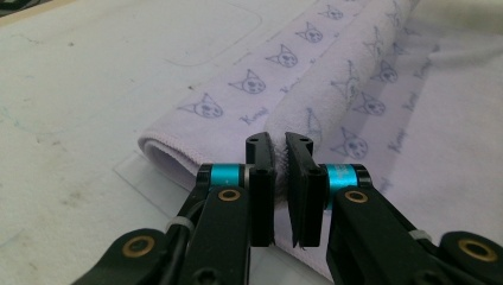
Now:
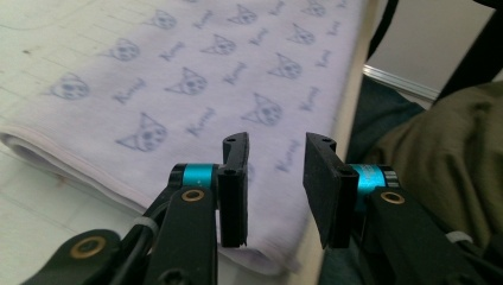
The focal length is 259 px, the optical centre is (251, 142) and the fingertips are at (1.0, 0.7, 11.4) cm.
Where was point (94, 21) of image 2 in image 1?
[238, 60]
